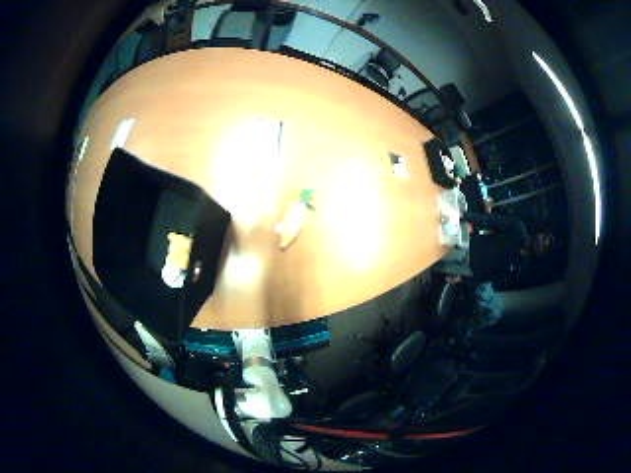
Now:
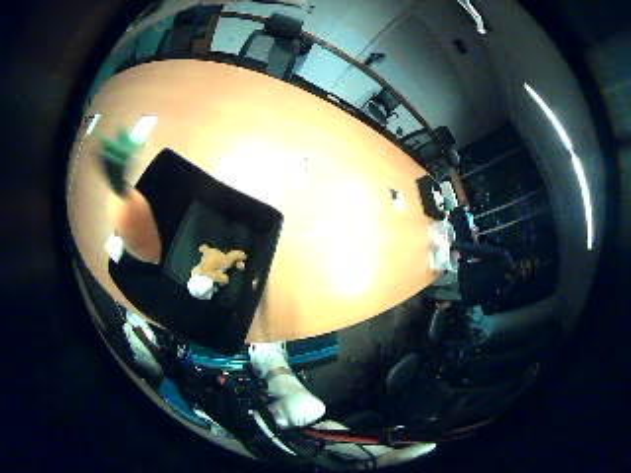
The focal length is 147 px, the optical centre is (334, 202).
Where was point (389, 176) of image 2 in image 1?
[389, 139]
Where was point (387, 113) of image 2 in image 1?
[388, 75]
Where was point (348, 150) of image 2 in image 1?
[336, 111]
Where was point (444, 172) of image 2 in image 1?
[454, 136]
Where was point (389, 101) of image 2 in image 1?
[389, 62]
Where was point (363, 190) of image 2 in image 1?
[356, 155]
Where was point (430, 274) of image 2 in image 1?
[438, 249]
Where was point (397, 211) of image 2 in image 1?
[400, 180]
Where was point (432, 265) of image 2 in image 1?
[441, 238]
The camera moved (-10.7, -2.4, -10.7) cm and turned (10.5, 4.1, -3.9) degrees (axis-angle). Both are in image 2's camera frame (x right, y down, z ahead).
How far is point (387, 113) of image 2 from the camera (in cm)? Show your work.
Same point in image 1: (388, 75)
Lens distortion: too large to triangulate
Estimated depth: about 243.9 cm
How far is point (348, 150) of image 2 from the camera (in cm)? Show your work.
Same point in image 1: (336, 111)
Lens distortion: too large to triangulate
Estimated depth: about 93.0 cm
